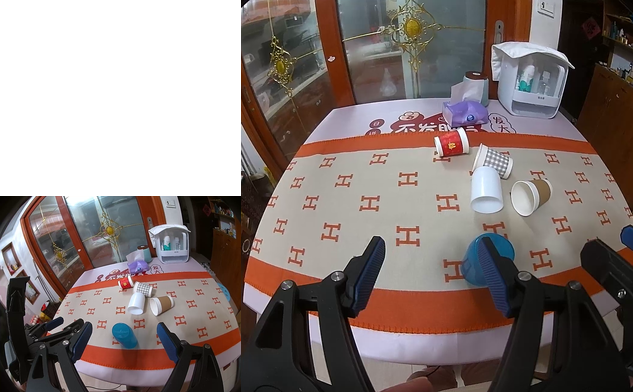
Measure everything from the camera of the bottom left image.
* **dist the point at (75, 270) to the checked cup @ (142, 288):** 106 cm.
* **camera-to-checked cup @ (142, 288) distance:** 43 cm.
* **farther from lens, the red cup @ (126, 284) or the brown cup @ (161, 305):** The red cup.
* **the point at (90, 345) distance to camera:** 36 cm.
* **nearer to lens (the point at (96, 299) / the blue cup @ (124, 337)):** The blue cup @ (124, 337).
* **distance from the white cup @ (136, 305) to the red cup @ (126, 284):** 18 cm.
* **the point at (75, 270) range from camera:** 108 cm.
* **the point at (71, 316) camera depth:** 51 cm.
